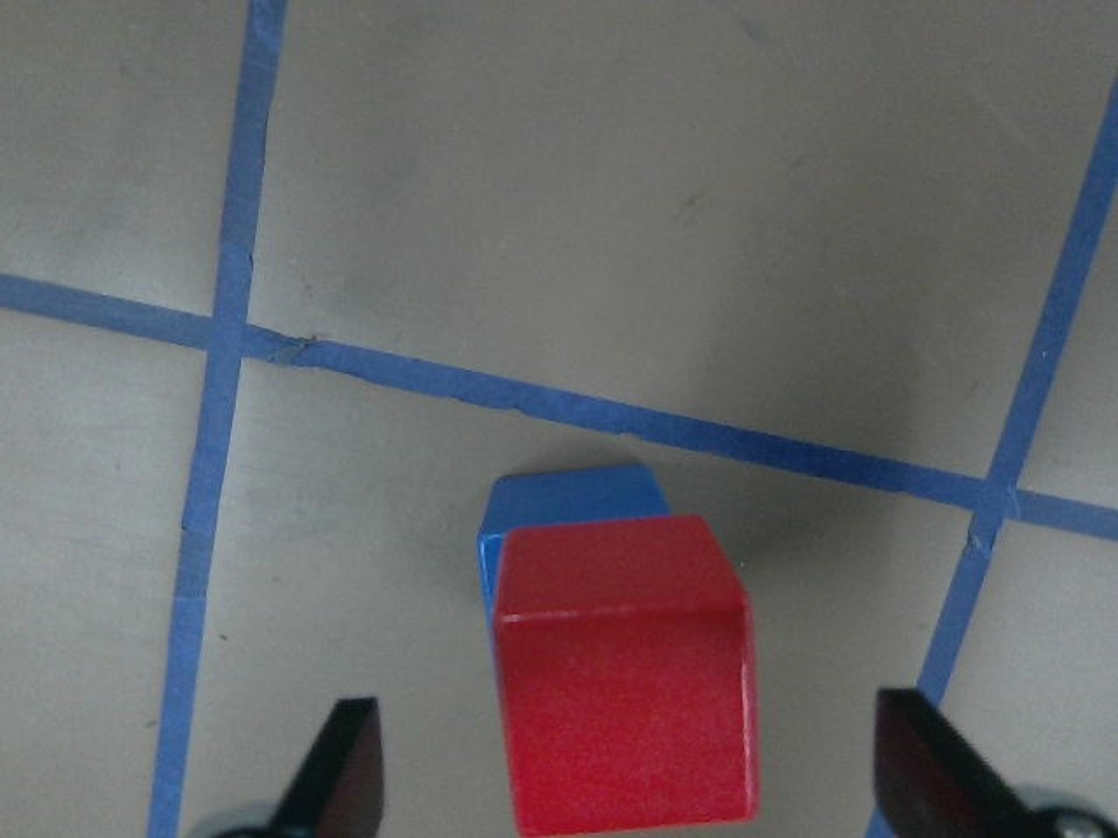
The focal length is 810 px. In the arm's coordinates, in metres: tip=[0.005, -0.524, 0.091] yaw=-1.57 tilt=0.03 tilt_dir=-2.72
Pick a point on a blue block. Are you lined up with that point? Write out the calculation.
Blue block: at (615, 493)
Going straight down, the gripper lands at: (622, 711)
Gap right in the picture ~ 0.004 m
Gap up in the picture ~ 0.029 m
Picture right, in the arm's axes = (cos(yaw), sin(yaw)) = (cos(-1.57), sin(-1.57)) = (0.001, -1.000)
Picture up, in the arm's axes = (-sin(yaw), cos(yaw)) = (1.000, 0.001)
Move = gap right * picture right + gap up * picture up = 0.004 * (0.001, -1.000) + 0.029 * (1.000, 0.001) = (0.029, -0.004) m
Target = tip + move = (0.005, -0.524) + (0.029, -0.004) = (0.034, -0.528) m
Distance to move = sqrt(0.029**2 + (-0.004)**2) = 0.029 m
Lined up (within 0.02 m)? 0.029 >= 0.02, so no
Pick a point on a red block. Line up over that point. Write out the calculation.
Red block: at (622, 620)
Going straight down, the gripper lands at: (622, 711)
Gap right in the picture ~ -0.001 m
Gap up in the picture ~ 0.021 m
Picture right, in the arm's axes = (cos(yaw), sin(yaw)) = (cos(-1.57), sin(-1.57)) = (0.001, -1.000)
Picture up, in the arm's axes = (-sin(yaw), cos(yaw)) = (1.000, 0.001)
Move = gap right * picture right + gap up * picture up = -0.001 * (0.001, -1.000) + 0.021 * (1.000, 0.001) = (0.021, 0.001) m
Target = tip + move = (0.005, -0.524) + (0.021, 0.001) = (0.026, -0.523) m
Distance to move = sqrt(0.021**2 + 0.001**2) = 0.021 m
Lined up to begin with (within 0.02 m)? 0.021 >= 0.02, so no
